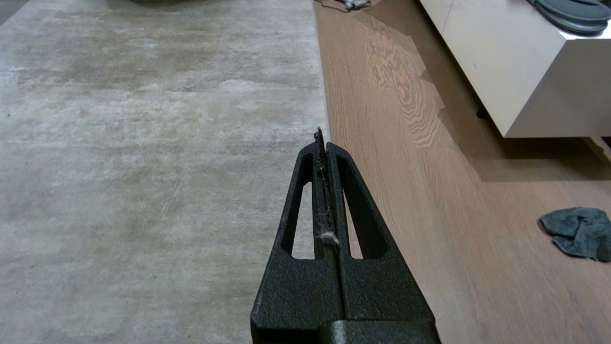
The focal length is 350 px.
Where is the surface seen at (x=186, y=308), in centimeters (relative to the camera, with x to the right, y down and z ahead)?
(-25.8, 29.6, 72.8)

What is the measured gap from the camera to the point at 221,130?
1084 millimetres

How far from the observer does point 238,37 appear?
1466 mm

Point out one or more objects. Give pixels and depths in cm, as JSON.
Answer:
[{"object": "cloth", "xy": [582, 234], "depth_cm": 84.4}, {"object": "rug", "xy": [113, 150], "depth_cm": 101.2}]

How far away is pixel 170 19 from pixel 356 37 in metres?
0.858

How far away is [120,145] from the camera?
3.364ft

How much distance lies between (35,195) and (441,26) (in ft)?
4.835

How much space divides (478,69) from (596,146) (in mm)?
460

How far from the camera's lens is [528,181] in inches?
39.44

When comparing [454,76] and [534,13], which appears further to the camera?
[454,76]

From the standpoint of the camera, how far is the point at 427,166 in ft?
3.370

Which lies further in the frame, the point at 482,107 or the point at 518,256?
the point at 482,107

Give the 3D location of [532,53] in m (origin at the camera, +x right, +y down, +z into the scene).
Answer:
(0.547, -0.285, 0.836)

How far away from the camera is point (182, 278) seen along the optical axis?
2.530 feet

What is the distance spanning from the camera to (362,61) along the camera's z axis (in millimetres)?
1389

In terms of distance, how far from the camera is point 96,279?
0.762m

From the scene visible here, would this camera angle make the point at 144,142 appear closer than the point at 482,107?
Yes

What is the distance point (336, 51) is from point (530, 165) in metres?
0.825
